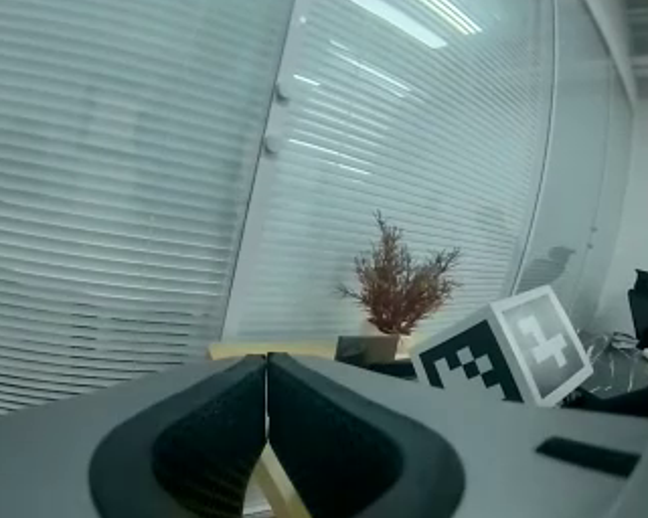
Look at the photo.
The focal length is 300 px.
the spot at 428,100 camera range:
652 millimetres
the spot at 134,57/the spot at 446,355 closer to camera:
the spot at 446,355
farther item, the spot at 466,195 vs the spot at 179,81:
the spot at 466,195
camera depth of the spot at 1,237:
322 millimetres
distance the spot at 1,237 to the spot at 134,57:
364 millimetres
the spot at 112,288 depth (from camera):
447 millimetres
